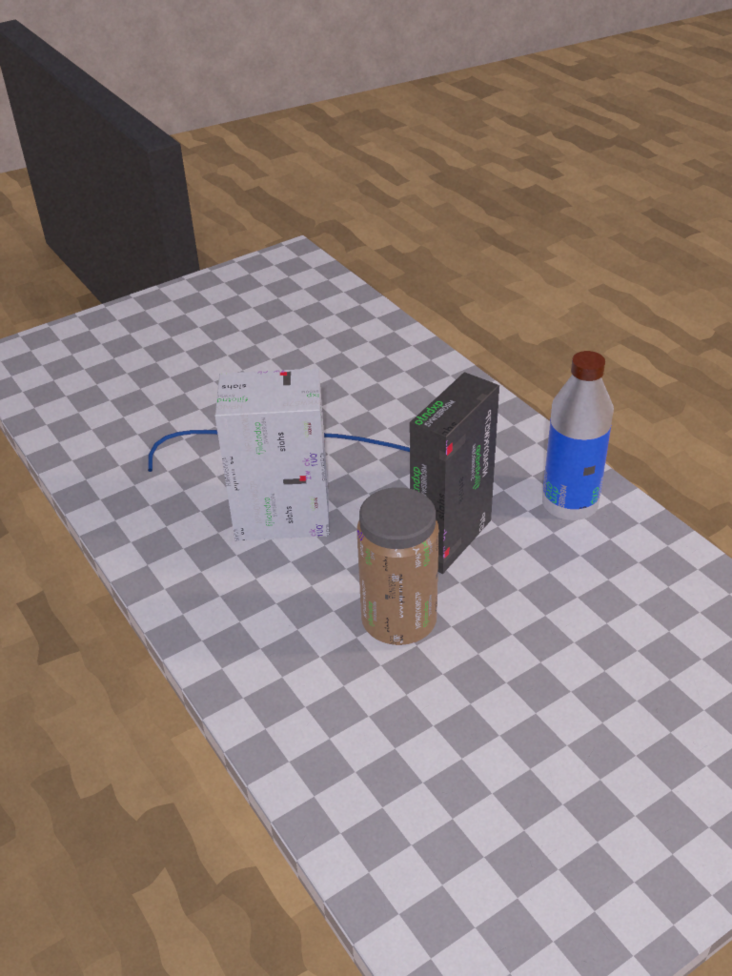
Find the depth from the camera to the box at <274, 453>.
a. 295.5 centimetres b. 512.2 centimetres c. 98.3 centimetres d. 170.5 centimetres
c

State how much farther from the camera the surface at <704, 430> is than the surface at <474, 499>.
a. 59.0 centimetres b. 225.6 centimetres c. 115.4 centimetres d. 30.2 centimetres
c

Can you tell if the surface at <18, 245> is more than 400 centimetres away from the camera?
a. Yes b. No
b

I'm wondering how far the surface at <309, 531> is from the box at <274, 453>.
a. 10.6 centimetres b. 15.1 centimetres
a

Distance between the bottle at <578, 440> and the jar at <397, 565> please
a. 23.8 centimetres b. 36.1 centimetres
a

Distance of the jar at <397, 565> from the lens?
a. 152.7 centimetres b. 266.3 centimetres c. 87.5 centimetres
c

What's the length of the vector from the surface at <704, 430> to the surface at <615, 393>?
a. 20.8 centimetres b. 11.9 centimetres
a

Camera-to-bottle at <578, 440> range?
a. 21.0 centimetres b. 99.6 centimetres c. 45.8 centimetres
b

